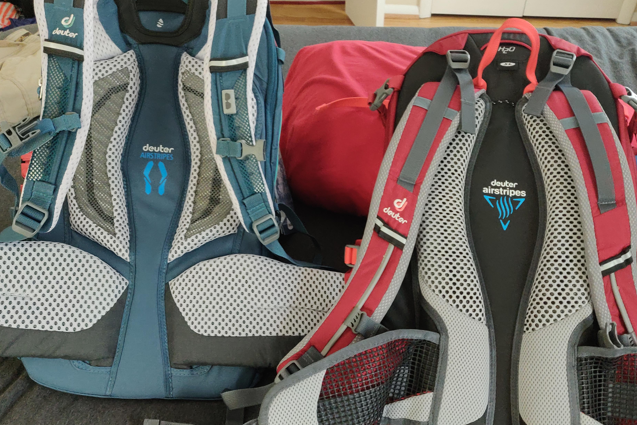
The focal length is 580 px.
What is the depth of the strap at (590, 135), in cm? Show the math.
Edge pixels: (553, 53), (604, 212)
Real size ≈ 19.7 cm
Apparent size = √((604 - 553)² + (212 - 53)²) = 167 px
Depth = focal length · real size / apparent size = 580 · 19.7 / 167 = 68.4 cm
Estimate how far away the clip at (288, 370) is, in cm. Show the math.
Edge pixels: (274, 380), (300, 365)
Real size ≈ 3.3 cm
Apparent size = √((300 - 274)² + (380 - 365)²) = 30 px
Depth = focal length · real size / apparent size = 580 · 3.3 / 30 = 63.8 cm
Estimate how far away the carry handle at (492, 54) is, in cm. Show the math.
Edge pixels: (523, 19), (523, 93)
Real size ≈ 9.1 cm
Apparent size = 93 - 19 = 74 px
Depth = focal length · real size / apparent size = 580 · 9.1 / 74 = 71.3 cm
